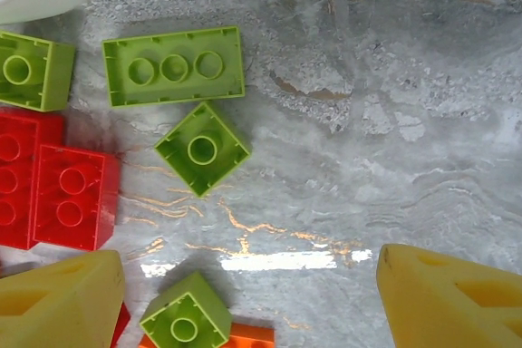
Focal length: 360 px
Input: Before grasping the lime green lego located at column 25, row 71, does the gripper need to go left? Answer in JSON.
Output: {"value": true}
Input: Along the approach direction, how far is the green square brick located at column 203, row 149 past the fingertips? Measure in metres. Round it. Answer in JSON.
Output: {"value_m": 0.08}
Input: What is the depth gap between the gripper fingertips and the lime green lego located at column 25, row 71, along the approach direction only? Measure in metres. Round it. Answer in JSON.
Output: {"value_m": 0.09}
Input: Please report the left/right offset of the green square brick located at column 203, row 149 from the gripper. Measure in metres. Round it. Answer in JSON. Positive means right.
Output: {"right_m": -0.02}
